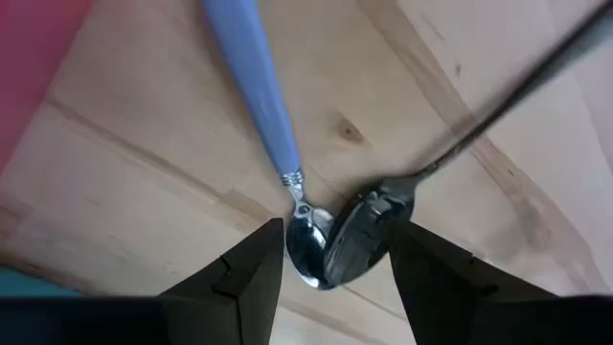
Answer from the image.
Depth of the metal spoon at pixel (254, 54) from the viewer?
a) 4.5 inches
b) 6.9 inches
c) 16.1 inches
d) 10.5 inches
a
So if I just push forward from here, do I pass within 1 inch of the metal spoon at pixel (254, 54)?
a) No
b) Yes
a
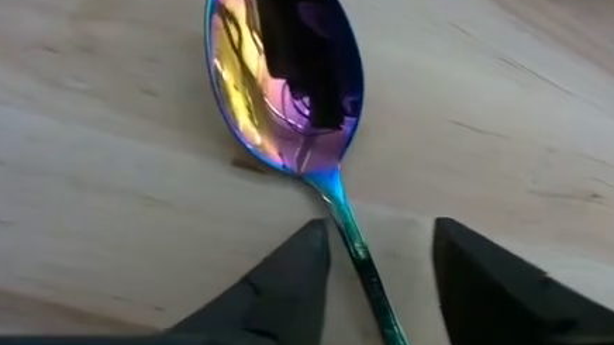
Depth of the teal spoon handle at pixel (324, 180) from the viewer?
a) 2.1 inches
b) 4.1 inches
b
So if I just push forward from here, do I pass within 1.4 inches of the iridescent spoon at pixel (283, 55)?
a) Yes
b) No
b
